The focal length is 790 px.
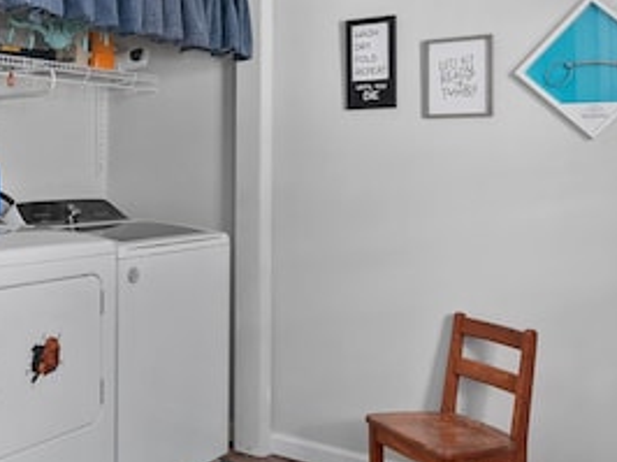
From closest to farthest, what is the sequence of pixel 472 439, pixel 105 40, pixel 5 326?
1. pixel 5 326
2. pixel 472 439
3. pixel 105 40

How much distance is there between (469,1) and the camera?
3085 millimetres

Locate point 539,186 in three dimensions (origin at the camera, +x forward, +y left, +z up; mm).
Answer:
(3041, -787, 170)

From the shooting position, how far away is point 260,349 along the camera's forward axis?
352 cm

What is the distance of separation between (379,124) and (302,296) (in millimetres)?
795

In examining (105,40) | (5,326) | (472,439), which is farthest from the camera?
(105,40)

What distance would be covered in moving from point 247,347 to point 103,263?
1.04 metres

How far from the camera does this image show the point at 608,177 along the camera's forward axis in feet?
9.61

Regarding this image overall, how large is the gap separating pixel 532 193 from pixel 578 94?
0.38m

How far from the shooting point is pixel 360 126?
3310 millimetres

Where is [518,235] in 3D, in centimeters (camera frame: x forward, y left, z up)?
(309, -72, 0)

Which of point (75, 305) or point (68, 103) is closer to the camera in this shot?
point (75, 305)

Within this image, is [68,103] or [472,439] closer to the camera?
[472,439]

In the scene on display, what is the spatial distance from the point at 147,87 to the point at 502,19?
61.5 inches

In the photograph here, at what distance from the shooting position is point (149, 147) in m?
3.73

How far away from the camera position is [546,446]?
3131 millimetres

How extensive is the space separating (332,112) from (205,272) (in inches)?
33.5

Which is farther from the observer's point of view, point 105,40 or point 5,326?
point 105,40

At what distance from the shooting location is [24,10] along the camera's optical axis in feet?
8.59

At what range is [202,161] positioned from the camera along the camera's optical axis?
3.61 meters

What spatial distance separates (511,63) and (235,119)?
1.13 metres

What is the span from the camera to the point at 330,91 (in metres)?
3.36

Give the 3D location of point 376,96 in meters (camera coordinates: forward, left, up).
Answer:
(3.25, -0.26, 0.54)
